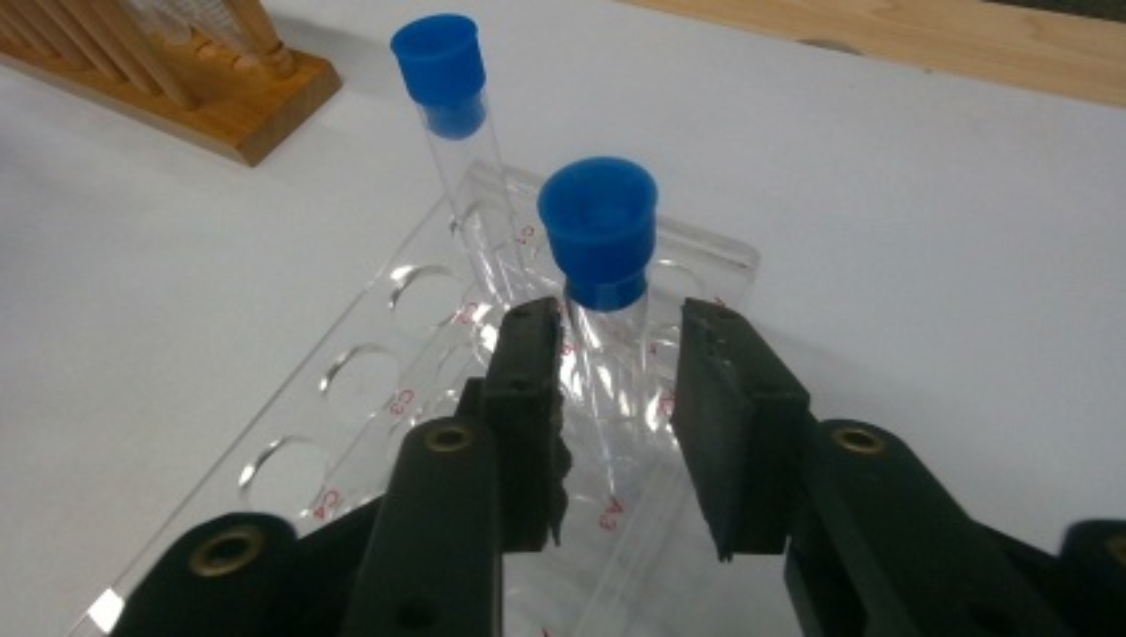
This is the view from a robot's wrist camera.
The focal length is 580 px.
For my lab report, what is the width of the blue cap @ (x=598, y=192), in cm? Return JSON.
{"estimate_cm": 1.2}
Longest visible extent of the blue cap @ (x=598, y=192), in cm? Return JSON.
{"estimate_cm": 1.8}
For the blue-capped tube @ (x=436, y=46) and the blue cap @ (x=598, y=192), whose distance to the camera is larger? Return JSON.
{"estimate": "blue-capped tube"}
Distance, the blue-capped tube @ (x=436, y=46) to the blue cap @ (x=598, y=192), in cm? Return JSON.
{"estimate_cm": 5.9}
